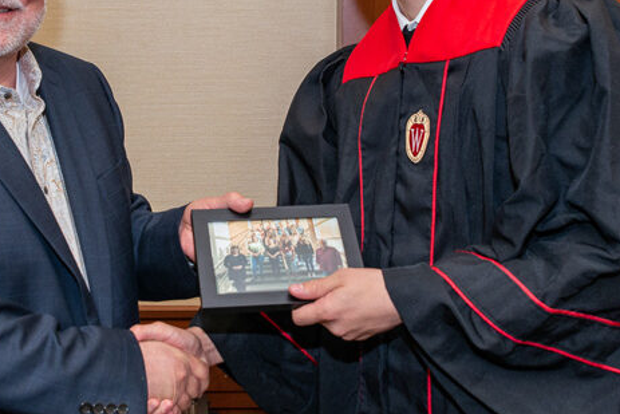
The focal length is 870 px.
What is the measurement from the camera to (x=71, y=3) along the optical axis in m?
2.66

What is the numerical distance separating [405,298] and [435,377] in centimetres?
20

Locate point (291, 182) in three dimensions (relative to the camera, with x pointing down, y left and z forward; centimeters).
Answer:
(-6, 5, 208)

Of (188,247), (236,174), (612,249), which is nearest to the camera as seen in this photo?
(612,249)

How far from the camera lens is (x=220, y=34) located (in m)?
2.73

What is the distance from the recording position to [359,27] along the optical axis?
8.66 feet

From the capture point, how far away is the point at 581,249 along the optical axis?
1568 millimetres

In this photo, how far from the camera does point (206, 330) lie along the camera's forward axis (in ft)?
6.71

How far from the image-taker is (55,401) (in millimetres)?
1521

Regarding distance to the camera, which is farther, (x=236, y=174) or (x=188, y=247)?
(x=236, y=174)

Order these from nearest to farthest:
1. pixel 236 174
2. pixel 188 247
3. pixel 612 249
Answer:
pixel 612 249 < pixel 188 247 < pixel 236 174

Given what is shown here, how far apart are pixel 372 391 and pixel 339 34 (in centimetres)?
126

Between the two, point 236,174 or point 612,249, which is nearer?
point 612,249

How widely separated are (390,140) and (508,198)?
0.93 ft

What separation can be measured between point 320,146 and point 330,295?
1.53 ft

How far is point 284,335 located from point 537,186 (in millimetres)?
723

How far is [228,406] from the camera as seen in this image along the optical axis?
286 cm

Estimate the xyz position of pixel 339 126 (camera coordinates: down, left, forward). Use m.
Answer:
(-0.18, -0.06, 1.94)

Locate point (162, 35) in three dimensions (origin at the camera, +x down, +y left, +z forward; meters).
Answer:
(-0.54, 0.47, 2.70)

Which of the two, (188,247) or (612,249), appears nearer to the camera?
(612,249)

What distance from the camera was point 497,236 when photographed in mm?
1639

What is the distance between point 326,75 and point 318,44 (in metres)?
0.73

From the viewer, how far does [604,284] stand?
5.23 feet
